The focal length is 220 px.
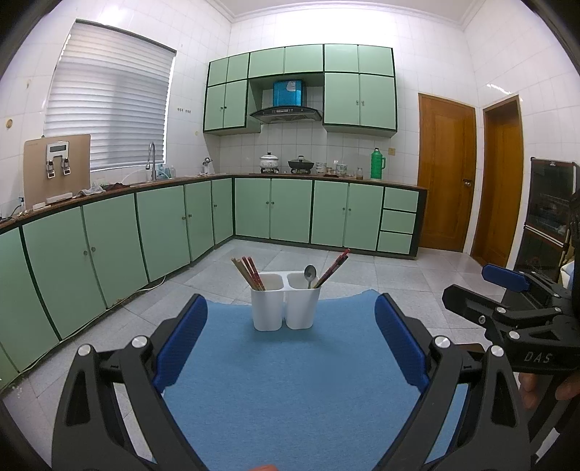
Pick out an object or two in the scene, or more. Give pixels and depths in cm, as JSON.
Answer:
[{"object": "blue mat", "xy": [290, 380], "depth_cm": 34.5}, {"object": "white two-compartment utensil holder", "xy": [286, 302], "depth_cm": 46.6}, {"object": "metal spoon", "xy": [310, 273], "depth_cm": 49.7}]

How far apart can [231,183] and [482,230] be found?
3.263m

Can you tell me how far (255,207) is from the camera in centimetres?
250.4

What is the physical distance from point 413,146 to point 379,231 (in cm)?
121.9

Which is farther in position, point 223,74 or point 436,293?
point 223,74

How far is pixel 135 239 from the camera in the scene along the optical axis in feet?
4.128

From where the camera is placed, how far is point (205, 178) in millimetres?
1947

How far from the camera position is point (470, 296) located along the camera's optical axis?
4.03 inches

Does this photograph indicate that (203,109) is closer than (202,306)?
No

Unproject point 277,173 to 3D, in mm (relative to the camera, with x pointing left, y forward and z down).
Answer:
(161, 2466, -726)

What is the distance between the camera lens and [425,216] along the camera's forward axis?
2488mm

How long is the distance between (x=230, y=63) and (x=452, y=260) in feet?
12.119

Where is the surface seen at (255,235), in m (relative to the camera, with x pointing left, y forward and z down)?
(0.420, 2.614, -0.021)

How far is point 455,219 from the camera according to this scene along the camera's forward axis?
7.773 ft

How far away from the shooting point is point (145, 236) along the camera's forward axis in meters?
1.339

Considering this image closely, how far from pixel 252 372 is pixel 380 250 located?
2.143 metres

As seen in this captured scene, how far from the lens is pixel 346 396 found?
0.999 ft

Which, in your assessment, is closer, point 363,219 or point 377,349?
point 377,349
